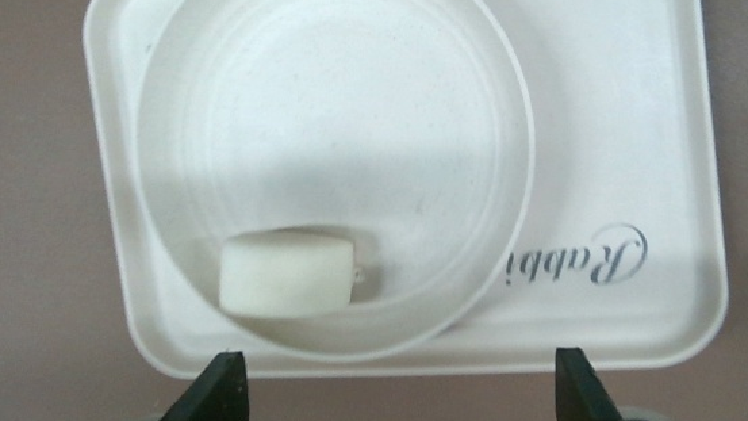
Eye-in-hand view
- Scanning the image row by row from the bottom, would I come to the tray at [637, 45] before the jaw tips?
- no
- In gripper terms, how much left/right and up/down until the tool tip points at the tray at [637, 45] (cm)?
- 10.1 cm right, then 10.6 cm up
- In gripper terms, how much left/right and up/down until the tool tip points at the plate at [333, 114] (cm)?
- 4.0 cm left, then 7.5 cm up
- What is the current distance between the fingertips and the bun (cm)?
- 10.5 cm
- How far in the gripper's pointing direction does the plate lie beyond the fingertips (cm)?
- 10.9 cm
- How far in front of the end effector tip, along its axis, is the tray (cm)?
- 7.9 cm
